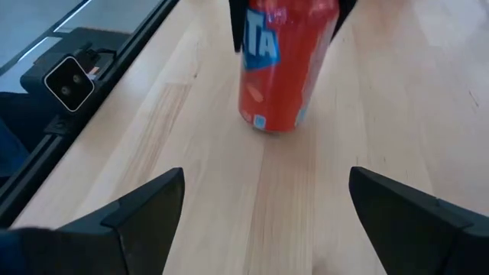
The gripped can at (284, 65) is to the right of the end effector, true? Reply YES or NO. YES.
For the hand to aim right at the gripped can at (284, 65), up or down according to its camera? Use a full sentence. For the jaws to point directly at the gripped can at (284, 65), the camera frame direction is up.
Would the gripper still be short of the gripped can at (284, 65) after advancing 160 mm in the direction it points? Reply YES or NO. NO.
